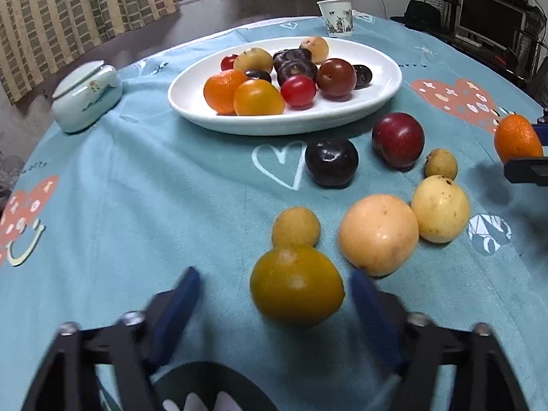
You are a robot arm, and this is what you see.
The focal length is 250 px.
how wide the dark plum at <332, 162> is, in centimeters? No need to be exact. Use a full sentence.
The estimated width of the dark plum at <332, 162> is 3 cm.
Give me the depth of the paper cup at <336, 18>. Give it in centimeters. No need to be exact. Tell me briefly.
The paper cup at <336, 18> sits 37 cm from the camera.
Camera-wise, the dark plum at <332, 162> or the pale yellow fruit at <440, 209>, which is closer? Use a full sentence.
The dark plum at <332, 162> and the pale yellow fruit at <440, 209> differ in depth, and the closer of them is the pale yellow fruit.
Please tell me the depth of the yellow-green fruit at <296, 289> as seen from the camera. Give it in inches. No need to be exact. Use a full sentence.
Relative to the camera, the yellow-green fruit at <296, 289> sits at a depth of 4 in.
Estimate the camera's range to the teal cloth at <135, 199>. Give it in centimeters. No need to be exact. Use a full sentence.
Seen from the camera, the teal cloth at <135, 199> lies at a depth of 17 cm.
